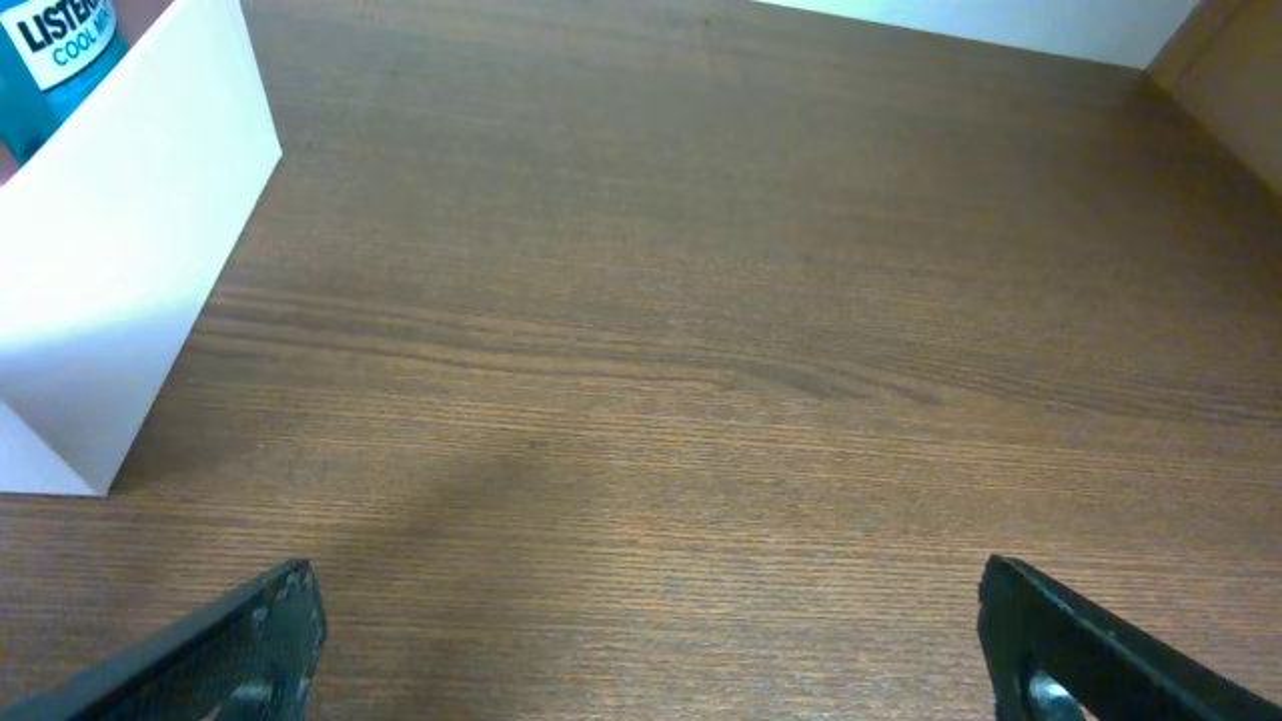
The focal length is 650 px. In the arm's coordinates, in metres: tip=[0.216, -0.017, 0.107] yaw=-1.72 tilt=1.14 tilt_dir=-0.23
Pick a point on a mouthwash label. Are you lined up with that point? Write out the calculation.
Mouthwash label: pixel (77, 39)
Spot straight below the gripper: below the picture
Offset right in the picture ≈ -0.184 m
Offset up in the picture ≈ 0.185 m
Picture right, in the arm's axes = (cos(yaw), sin(yaw)) = (cos(-1.72), sin(-1.72)) = (-0.149, -0.989)
Picture up, in the arm's axes = (-sin(yaw), cos(yaw)) = (0.989, -0.149)
Move = offset right * picture right + offset up * picture up = -0.184 * (-0.149, -0.989) + 0.185 * (0.989, -0.149) = (0.210, 0.154) m
Goal = tip + move = (0.216, -0.017) + (0.210, 0.154) = (0.426, 0.137) m
Distance to move = sqrt(0.210^2 + 0.154^2) = 0.260 m
Lined up (within 0.02 m)? 0.260 >= 0.02, so no
